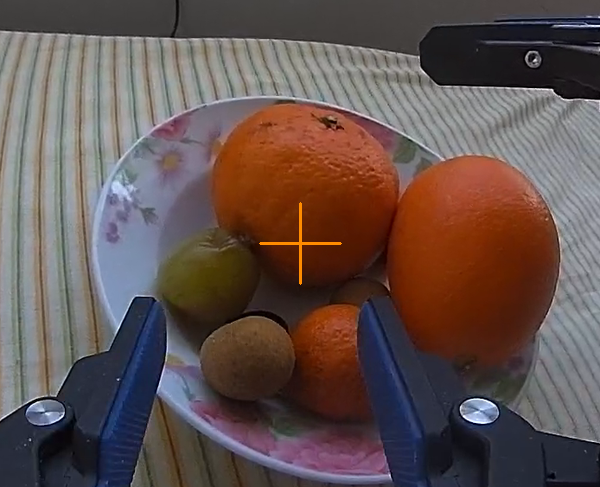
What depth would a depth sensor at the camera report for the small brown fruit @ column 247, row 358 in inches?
approx. 5.9 inches
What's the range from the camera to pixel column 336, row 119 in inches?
approx. 7.8 inches
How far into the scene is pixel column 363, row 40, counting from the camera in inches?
approx. 23.2 inches
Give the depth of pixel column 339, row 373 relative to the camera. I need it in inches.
approx. 6.2 inches
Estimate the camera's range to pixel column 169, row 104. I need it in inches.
approx. 10.8 inches
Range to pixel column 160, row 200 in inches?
approx. 8.0 inches
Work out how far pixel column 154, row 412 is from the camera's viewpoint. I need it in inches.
approx. 6.7 inches
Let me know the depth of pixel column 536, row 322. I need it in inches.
approx. 6.8 inches
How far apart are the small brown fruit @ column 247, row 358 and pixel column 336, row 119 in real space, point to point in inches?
approx. 3.9 inches
